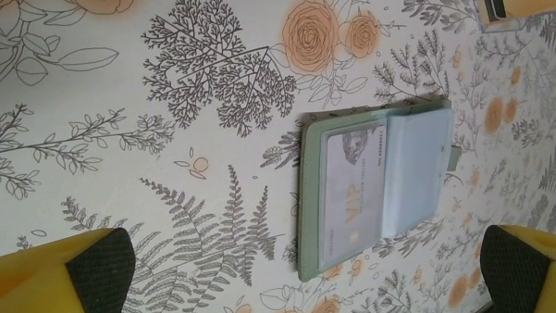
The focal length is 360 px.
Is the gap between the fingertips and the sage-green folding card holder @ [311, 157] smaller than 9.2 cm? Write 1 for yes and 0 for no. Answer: 0
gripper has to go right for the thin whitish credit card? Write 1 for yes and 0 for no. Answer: 1
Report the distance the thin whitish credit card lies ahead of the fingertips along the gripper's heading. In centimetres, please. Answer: Looking down the gripper's axis, the fingertips are behind the thin whitish credit card by 12.3 cm.
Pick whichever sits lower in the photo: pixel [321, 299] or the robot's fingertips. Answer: In the photo, pixel [321, 299] appears lower than the robot's fingertips.
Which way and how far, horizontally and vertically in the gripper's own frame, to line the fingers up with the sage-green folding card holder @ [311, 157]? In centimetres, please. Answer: Aligning the claw with the sage-green folding card holder @ [311, 157] in gripper coordinates takes 0.5 cm to the right and 4.4 cm down.
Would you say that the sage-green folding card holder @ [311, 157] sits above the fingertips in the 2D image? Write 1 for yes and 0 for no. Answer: 1.
